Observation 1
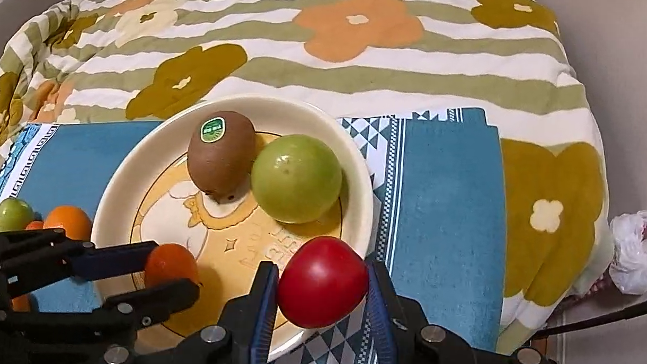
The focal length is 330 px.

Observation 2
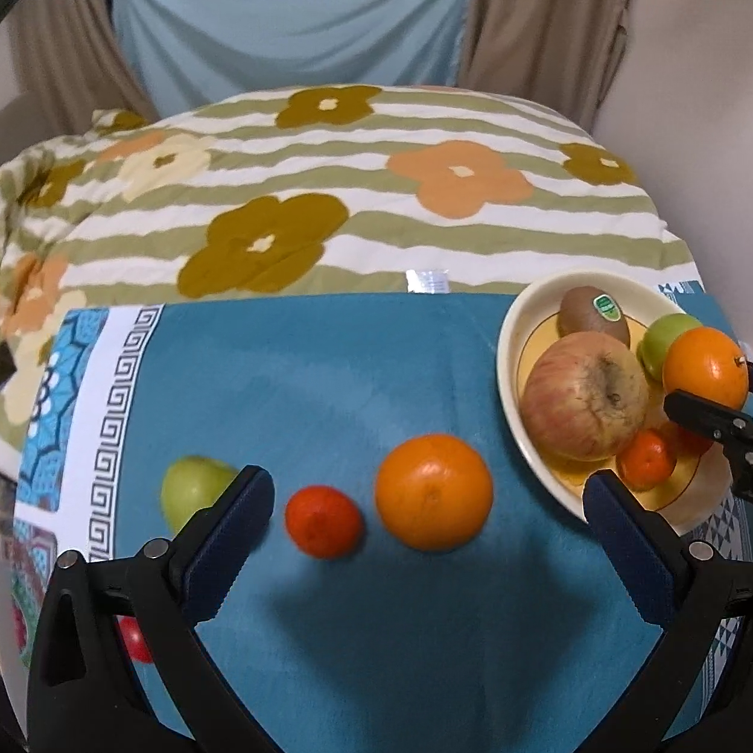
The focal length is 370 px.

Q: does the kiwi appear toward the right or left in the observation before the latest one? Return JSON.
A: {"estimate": "left"}
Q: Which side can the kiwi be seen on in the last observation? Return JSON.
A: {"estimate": "right"}
